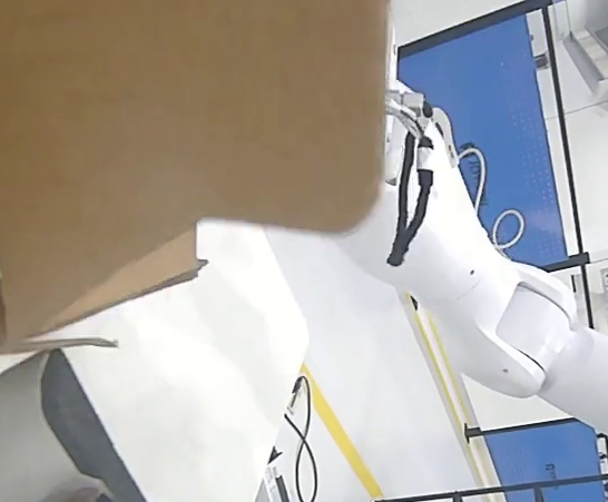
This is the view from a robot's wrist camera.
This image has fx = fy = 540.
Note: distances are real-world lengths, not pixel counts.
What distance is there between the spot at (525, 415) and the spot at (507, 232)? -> 4.9 ft
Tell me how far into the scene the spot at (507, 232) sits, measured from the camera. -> 10.1 ft
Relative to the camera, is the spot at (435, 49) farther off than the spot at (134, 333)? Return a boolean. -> true
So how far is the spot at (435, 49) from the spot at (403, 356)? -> 5.3 ft
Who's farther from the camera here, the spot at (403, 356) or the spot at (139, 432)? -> the spot at (403, 356)
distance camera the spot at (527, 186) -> 9.5 ft
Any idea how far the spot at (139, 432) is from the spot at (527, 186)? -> 9.4 ft
